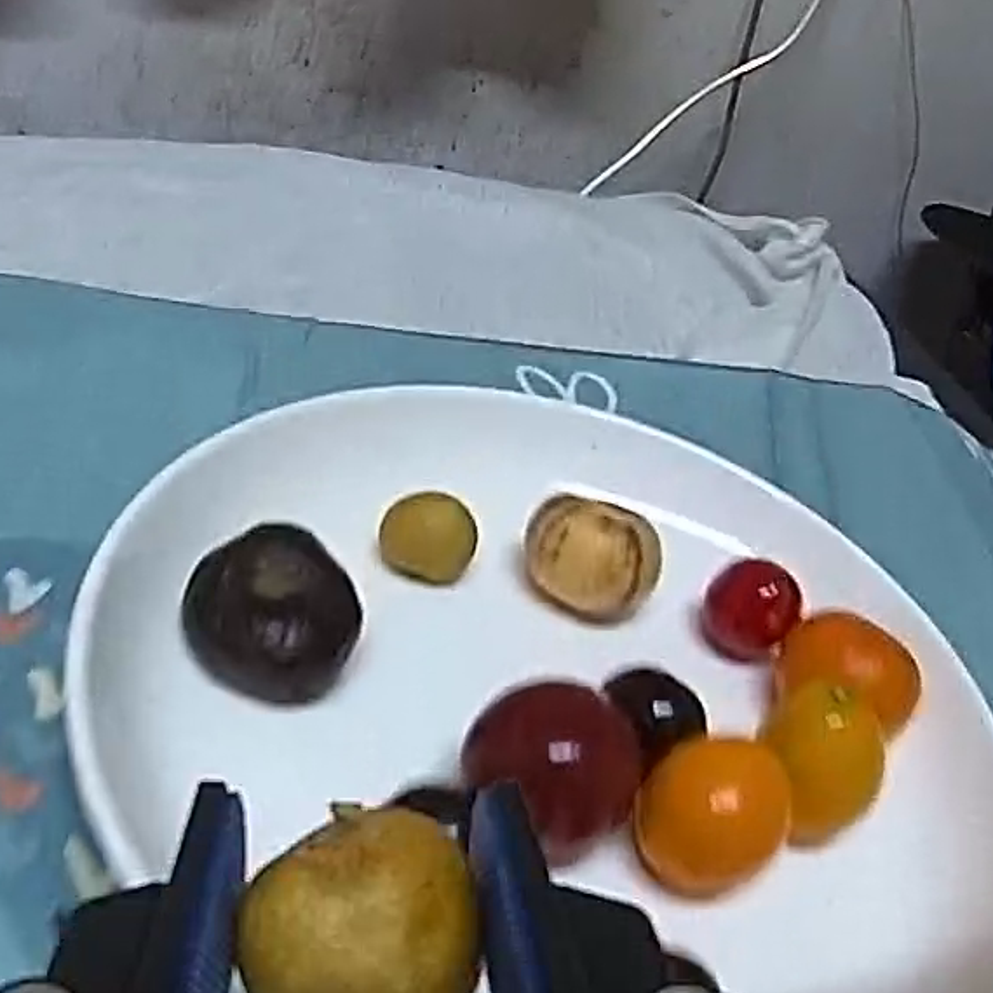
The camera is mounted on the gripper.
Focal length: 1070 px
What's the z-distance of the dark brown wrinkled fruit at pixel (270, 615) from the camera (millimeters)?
Estimated at 259 millimeters.
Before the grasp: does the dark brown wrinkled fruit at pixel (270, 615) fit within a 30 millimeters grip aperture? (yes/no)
no
